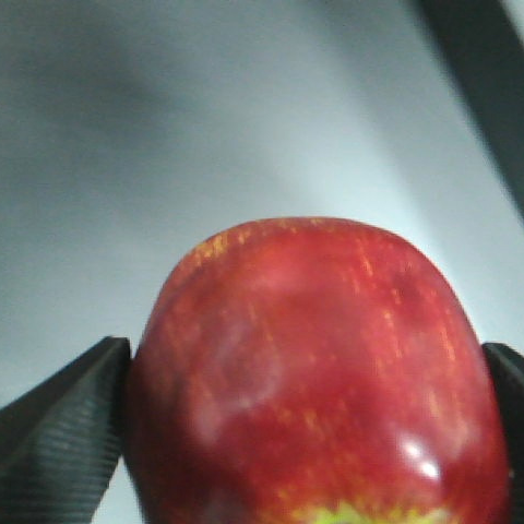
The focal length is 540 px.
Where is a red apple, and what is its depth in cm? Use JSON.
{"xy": [309, 386], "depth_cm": 8.2}
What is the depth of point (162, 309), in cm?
10.4
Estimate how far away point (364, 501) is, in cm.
7.7
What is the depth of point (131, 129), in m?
0.284
